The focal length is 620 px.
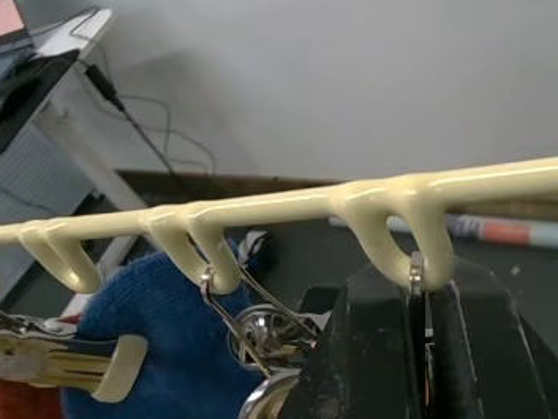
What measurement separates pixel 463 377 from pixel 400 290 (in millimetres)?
18

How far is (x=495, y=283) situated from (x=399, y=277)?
13mm

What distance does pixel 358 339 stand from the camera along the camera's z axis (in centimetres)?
7.2

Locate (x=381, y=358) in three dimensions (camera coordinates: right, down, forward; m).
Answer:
(0.012, 0.017, 0.068)

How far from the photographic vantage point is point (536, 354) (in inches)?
2.59

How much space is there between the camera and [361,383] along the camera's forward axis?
0.214 ft

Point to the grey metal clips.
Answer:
(261,350)

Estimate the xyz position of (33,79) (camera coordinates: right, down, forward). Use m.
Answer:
(-0.391, -0.209, 1.046)

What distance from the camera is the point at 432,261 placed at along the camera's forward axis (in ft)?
0.266

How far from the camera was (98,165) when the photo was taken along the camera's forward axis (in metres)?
1.173

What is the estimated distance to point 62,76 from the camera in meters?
1.025

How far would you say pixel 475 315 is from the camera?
2.86 inches

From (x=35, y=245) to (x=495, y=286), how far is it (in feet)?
0.277

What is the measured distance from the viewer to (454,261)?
0.082m
